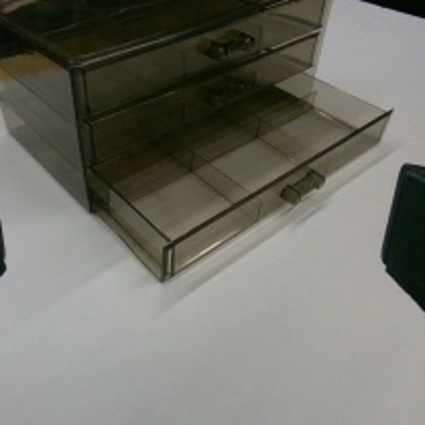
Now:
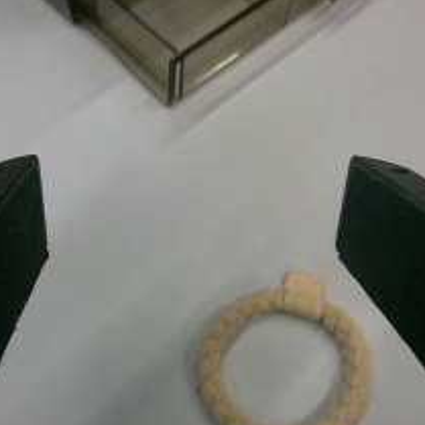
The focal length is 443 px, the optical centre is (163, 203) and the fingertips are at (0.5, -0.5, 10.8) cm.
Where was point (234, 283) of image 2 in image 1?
out of view
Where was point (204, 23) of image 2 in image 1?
[193, 218]
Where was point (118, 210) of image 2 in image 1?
[113, 368]
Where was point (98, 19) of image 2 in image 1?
[109, 210]
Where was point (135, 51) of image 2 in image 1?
[137, 237]
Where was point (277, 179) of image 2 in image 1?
[250, 348]
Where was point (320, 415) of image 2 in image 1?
out of view
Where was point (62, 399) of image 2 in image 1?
out of view
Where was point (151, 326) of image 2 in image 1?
out of view
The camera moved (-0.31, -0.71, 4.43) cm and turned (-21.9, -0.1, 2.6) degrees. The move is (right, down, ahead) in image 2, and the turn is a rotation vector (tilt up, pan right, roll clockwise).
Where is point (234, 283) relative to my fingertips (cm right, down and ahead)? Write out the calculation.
Same point in image 1: out of view, so can't triangulate
Estimated depth: about 17.3 cm
Right of the camera = (x - centre x) * depth / focal length = (234 - 163) * 17.3 / 443 = 2.8 cm
Down from the camera = (y - centre y) * depth / focal length = (283 - 203) * 17.3 / 443 = 3.1 cm
From the fingertips = (right, down, depth) - fingertips = (2.8, 3.1, 17.3) - (0.5, -0.5, 10.8) = (2.3, 3.6, 6.5) cm
Is that point where the fingertips would close? no
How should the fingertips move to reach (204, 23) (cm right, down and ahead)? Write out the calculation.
Same point in image 1: (193, 218)
Lens distortion: small, but there's too little parallax to triangulate reliably
Estimated depth: about 23.3 cm
Right of the camera = (x - centre x) * depth / focal length = (204 - 163) * 23.3 / 443 = 2.2 cm
Down from the camera = (y - centre y) * depth / focal length = (23 - 203) * 23.3 / 443 = -9.5 cm
From the fingertips = (right, down, depth) - fingertips = (2.2, -9.5, 23.3) - (0.5, -0.5, 10.8) = (1.7, -9.0, 12.5) cm
Is that point where the fingertips would close? no
